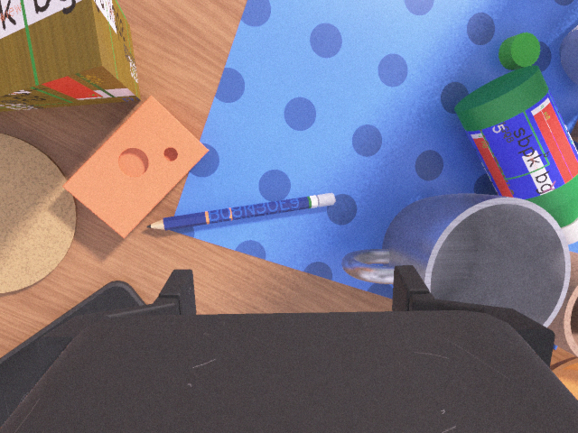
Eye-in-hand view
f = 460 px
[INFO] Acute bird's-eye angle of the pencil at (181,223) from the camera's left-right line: 7°
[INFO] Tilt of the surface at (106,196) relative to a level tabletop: 0°
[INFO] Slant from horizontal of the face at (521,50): 0°
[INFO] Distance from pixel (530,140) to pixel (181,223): 0.22 m
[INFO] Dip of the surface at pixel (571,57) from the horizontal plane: 90°
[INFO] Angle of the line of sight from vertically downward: 14°
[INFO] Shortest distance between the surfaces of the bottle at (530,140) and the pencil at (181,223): 0.10 m
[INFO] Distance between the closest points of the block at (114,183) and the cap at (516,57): 0.21 m
